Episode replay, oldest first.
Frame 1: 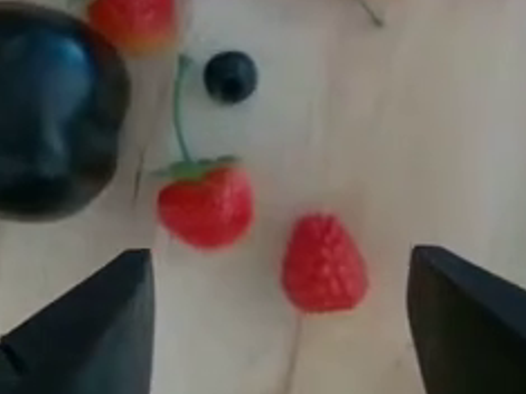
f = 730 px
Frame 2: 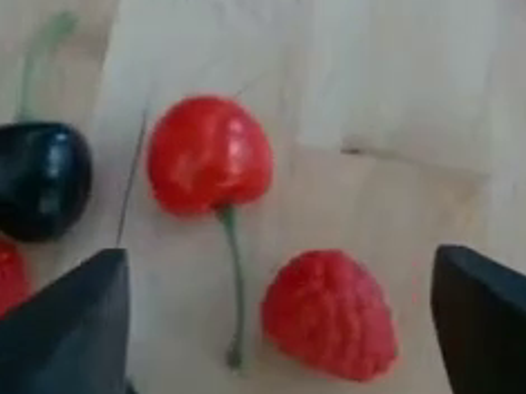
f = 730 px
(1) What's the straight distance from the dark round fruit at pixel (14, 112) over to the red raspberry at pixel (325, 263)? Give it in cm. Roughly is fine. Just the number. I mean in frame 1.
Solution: 9
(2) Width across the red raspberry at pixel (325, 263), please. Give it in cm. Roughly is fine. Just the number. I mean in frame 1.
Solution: 2
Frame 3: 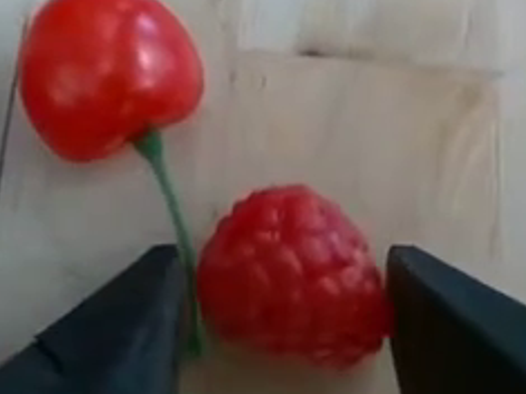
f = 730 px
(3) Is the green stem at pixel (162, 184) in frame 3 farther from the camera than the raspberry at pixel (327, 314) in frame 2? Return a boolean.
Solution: false
